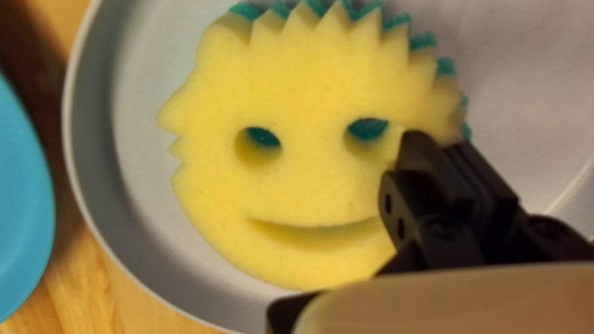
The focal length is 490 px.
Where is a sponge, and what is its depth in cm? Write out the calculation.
Pixel: (303, 179)
Opposite edges: (228, 262), (380, 3)
Size in the image = √((380 - 228)² + (262 - 3)²) = 300 px
Real size ≈ 10.2 cm
Distance = focal length · real size / size in the image = 490 · 10.2 / 300 = 16.7 cm
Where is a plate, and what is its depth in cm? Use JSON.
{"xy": [532, 41], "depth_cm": 19.7}
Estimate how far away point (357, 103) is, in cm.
14.7
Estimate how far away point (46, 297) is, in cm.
27.2
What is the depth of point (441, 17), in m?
0.188
